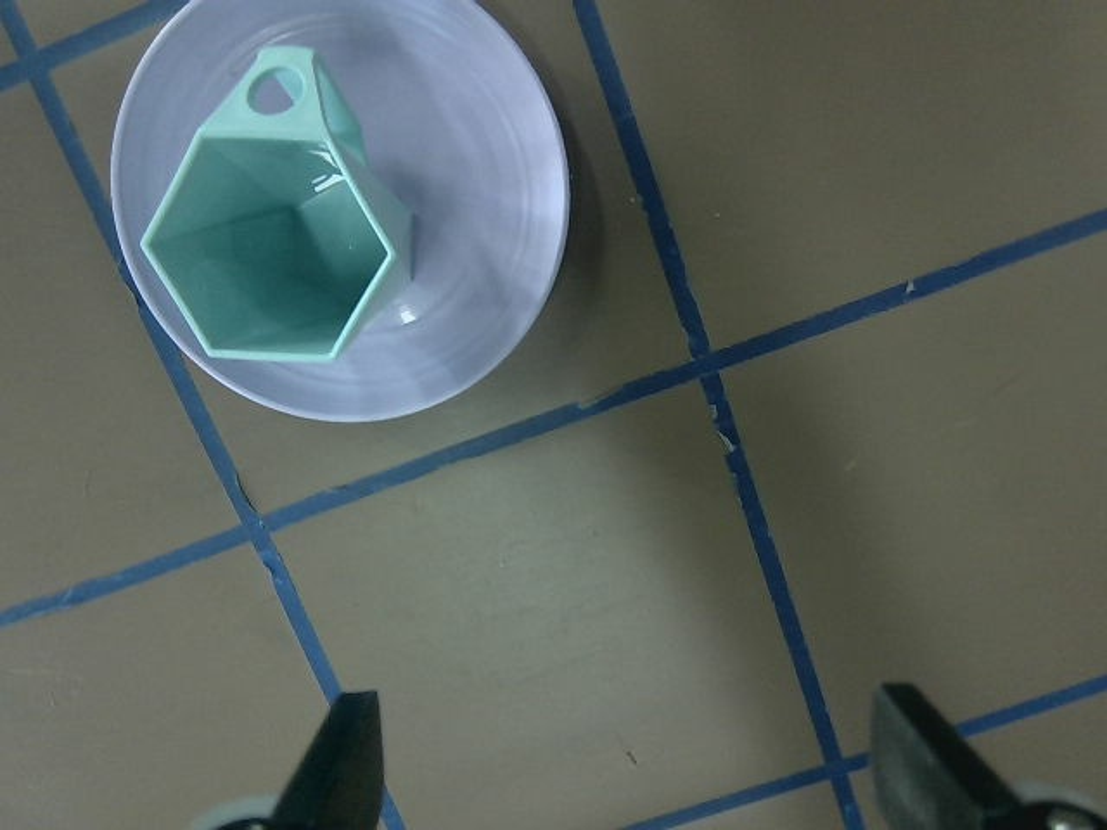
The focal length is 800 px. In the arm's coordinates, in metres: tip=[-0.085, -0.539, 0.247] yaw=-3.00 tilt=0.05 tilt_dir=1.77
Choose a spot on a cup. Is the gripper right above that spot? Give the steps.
Cup: pixel (277, 261)
Going straight down, the gripper lands at: (584, 451)
Gap right in the picture ~ -0.136 m
Gap up in the picture ~ 0.096 m
Picture right, in the arm's axes = (cos(yaw), sin(yaw)) = (cos(-3.00), sin(-3.00)) = (-0.990, -0.141)
Picture up, in the arm's axes = (-sin(yaw), cos(yaw)) = (0.141, -0.990)
Move = gap right * picture right + gap up * picture up = -0.136 * (-0.990, -0.141) + 0.096 * (0.141, -0.990) = (0.148, -0.076) m
Goal = tip + move = (-0.085, -0.539) + (0.148, -0.076) = (0.063, -0.615) m
Distance to move = sqrt(0.148**2 + (-0.076)**2) = 0.166 m
Lined up (within 0.02 m)? 0.166 >= 0.02, so no
